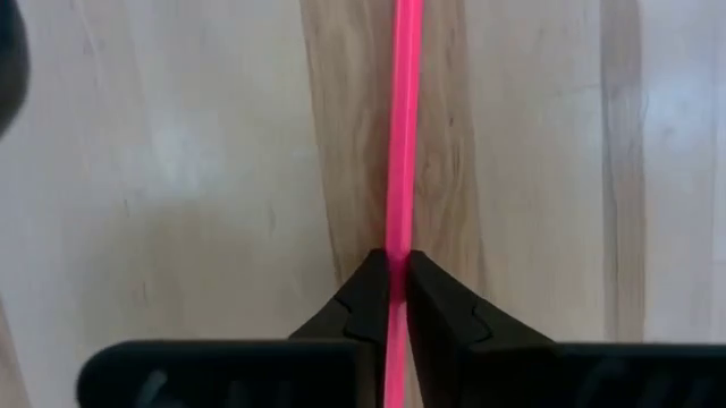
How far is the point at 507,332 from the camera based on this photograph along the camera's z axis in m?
0.061

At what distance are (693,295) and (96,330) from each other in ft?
0.589

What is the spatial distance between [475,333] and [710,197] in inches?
4.14

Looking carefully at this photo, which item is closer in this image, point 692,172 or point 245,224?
point 245,224

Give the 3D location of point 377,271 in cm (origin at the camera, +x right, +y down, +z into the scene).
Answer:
(0.3, 1.5, 8.9)

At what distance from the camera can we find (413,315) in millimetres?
88

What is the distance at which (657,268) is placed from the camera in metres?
0.116

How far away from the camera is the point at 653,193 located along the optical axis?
10.9 centimetres

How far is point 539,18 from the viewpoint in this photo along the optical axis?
0.089 metres

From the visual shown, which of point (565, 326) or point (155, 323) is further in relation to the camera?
point (565, 326)

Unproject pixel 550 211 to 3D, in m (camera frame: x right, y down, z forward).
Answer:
(0.052, 0.001, 0.103)

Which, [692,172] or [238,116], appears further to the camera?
[692,172]

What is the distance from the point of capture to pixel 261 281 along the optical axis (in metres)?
0.093

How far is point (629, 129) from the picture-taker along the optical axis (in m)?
0.102

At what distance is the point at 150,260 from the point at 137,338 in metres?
0.023

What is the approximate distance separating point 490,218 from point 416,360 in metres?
0.042

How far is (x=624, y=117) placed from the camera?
0.101 m

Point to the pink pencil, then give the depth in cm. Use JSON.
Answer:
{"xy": [399, 136], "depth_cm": 8.9}
